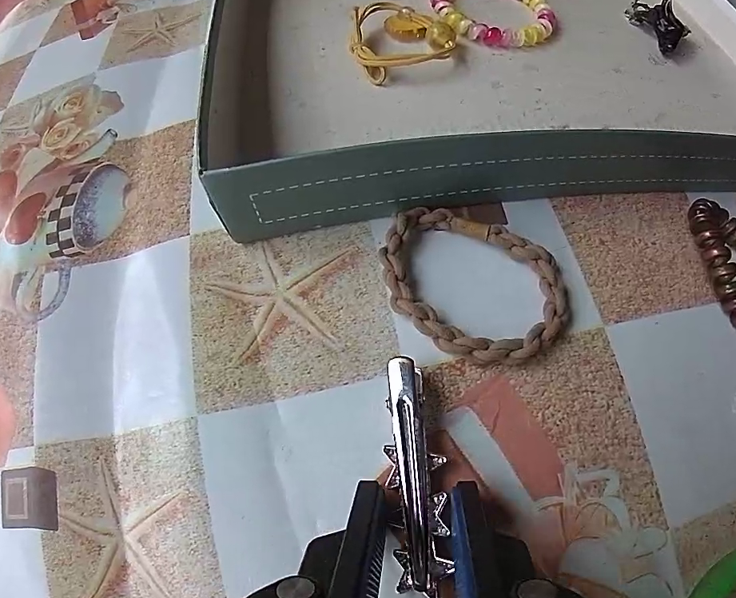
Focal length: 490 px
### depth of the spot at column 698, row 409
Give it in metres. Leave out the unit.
0.127

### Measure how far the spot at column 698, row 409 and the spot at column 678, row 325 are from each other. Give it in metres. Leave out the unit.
0.029

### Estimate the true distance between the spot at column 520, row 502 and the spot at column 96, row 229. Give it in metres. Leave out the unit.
0.178

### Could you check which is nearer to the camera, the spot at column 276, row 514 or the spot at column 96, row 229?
spot at column 276, row 514

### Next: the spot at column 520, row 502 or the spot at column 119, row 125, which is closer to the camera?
spot at column 520, row 502

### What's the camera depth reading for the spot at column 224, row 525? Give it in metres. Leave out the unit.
0.121

